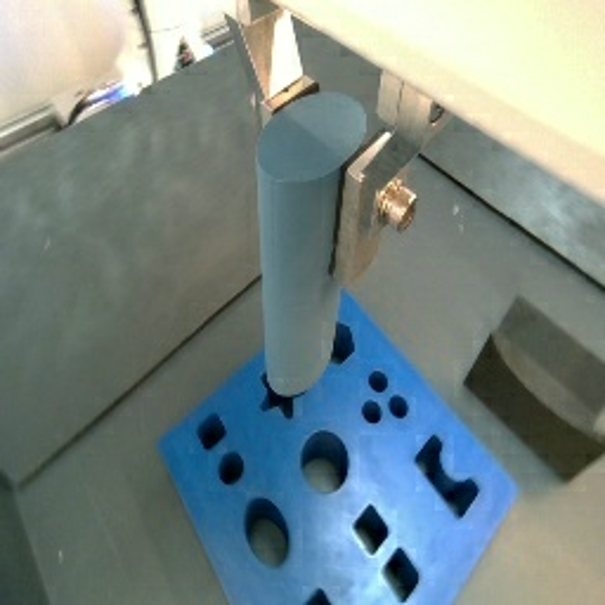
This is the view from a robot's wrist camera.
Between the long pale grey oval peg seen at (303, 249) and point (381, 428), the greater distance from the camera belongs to point (381, 428).
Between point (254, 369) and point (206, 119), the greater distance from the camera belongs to point (206, 119).
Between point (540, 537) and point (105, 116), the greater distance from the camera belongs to point (105, 116).
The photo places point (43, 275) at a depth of 0.368 m.
